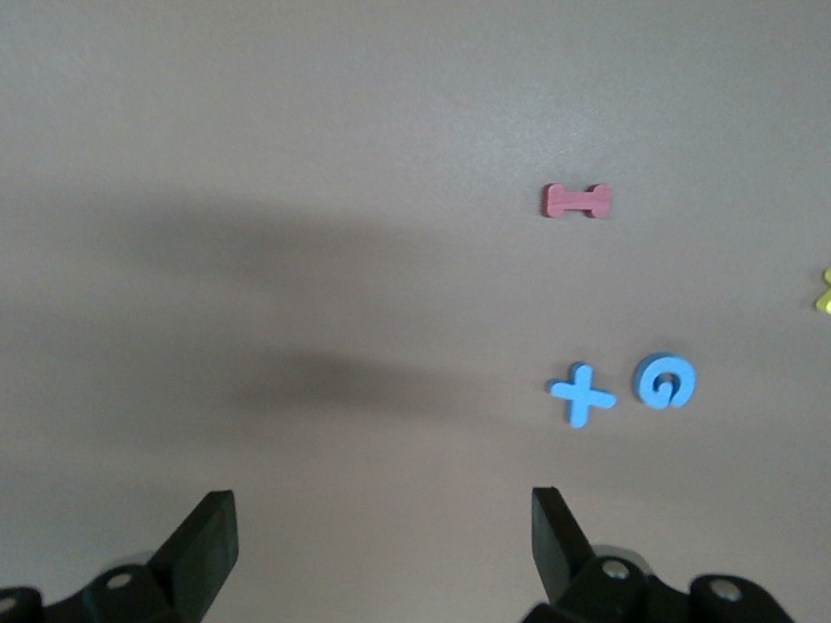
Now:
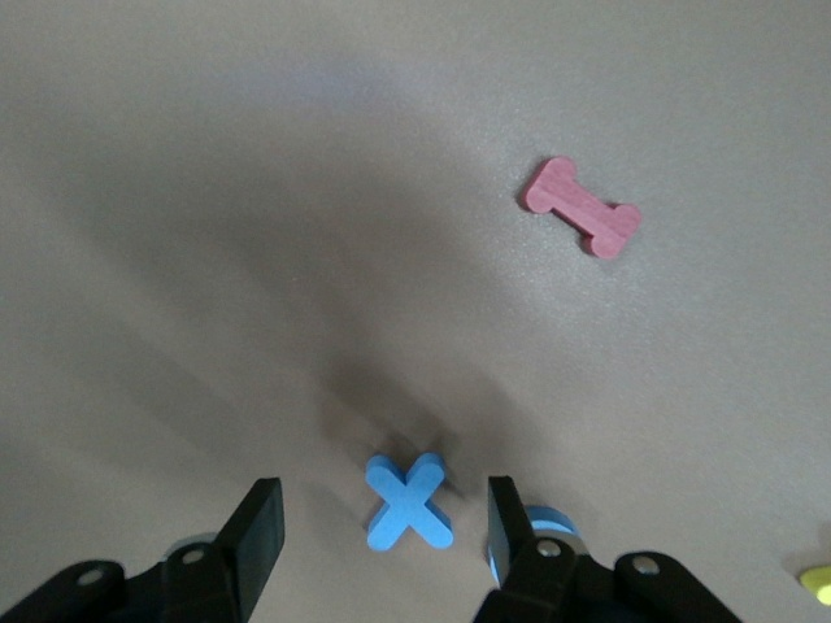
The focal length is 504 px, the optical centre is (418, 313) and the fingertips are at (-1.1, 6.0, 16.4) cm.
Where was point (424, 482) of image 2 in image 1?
[583, 378]
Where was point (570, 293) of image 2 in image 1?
[597, 242]
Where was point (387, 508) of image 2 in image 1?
[572, 402]
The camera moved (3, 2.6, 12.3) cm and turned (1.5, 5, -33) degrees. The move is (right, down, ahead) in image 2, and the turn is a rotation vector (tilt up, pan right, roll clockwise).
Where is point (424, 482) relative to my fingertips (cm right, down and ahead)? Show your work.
In image 1: (583, 378)
Lens distortion: small
Without the rotation = (583, 378) rotated by (-1.5, -5, 33) degrees = (474, 456)
Parallax in x = 474 - 424 = 50 px
Pixels from centre = 474 - 418 = 56 px
Depth = (focal length * move right - pixels from centre * move ahead) / parallax = (504 * 3 - 56 * 12.3) / 50 = (1512 - 688.8) / 50 = 823.2 / 50 = 16.5 cm
Right of the camera = (x - centre x) * depth / focal length = (424 - 418) * 16.5 / 504 = 0.2 cm
Down from the camera = (y - centre y) * depth / focal length = (482 - 313) * 16.5 / 504 = 5.5 cm
Offset = (right, down, depth) - fingertips = (0.2, 5.5, 16.5) - (-1.1, 6.0, 16.4) = (1.3, -0.5, 0.1) cm
Is that point where the fingertips would close? yes
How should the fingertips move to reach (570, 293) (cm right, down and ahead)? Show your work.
In image 1: (597, 242)
Lens distortion: small
Without the rotation = (597, 242) rotated by (-1.5, -5, 33) degrees = (557, 350)
Parallax in y = 350 - 293 = 57 px
Pixels from centre = 350 - 313 = 37 px
Depth = (focal length * move down - pixels from centre * move ahead) / parallax = (504 * 2.6 - 37 * 12.3) / 57 = (1310.4 - 455.1) / 57 = 855.3 / 57 = 15.0 cm
Right of the camera = (x - centre x) * depth / focal length = (570 - 418) * 15.0 / 504 = 4.5 cm
Down from the camera = (y - centre y) * depth / focal length = (293 - 313) * 15.0 / 504 = -0.6 cm
Offset = (right, down, depth) - fingertips = (4.5, -0.6, 15.0) - (-1.1, 6.0, 16.4) = (5.6, -6.6, -1.4) cm
Is that point where the fingertips would close? no
